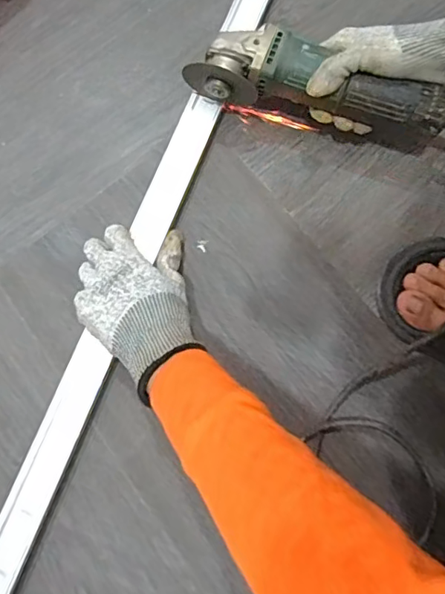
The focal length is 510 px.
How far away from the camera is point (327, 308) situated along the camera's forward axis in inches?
23.43

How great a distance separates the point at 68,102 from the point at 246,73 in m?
0.222

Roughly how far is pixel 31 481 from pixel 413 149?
54.2 cm

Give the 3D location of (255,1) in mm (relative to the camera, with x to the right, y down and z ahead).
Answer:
(45, -367, 575)

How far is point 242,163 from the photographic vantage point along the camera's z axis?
58.7 centimetres

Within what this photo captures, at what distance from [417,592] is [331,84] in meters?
0.385

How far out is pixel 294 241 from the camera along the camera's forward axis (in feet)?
1.940

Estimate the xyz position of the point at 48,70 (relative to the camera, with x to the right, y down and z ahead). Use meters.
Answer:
(-0.213, -0.279, 0.563)

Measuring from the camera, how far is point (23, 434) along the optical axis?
56.5cm

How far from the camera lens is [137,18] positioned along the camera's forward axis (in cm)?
57.9

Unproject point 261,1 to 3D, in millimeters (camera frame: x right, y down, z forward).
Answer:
(51, -369, 578)

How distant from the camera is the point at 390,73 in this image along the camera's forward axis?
0.476 m

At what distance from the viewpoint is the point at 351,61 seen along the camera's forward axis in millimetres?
466

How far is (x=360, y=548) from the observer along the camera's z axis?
11.53 inches

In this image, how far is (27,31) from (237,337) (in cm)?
44.8

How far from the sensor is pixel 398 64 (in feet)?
1.522
